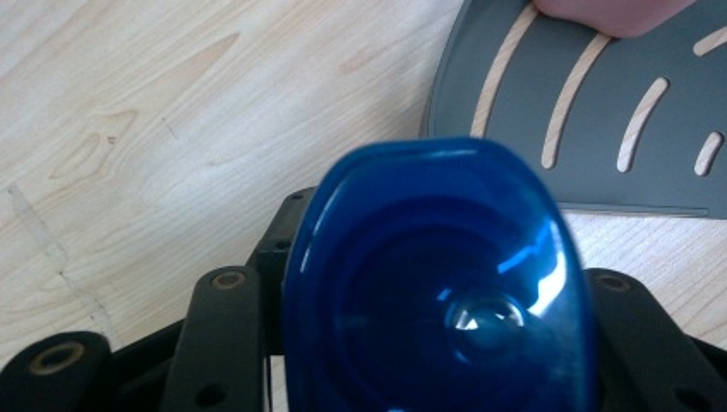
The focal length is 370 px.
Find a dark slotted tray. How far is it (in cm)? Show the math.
Position in the image: (600, 112)
Edges: (576, 24), (576, 210)
Size in the image = 210 − 24 = 186 px
Physical size ≈ 10.2 cm
Distance = focal length × physical size / size in the image = 370 × 10.2 / 186 = 20.3 cm
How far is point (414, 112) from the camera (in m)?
0.205
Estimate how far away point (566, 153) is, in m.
0.201
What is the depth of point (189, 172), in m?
0.207
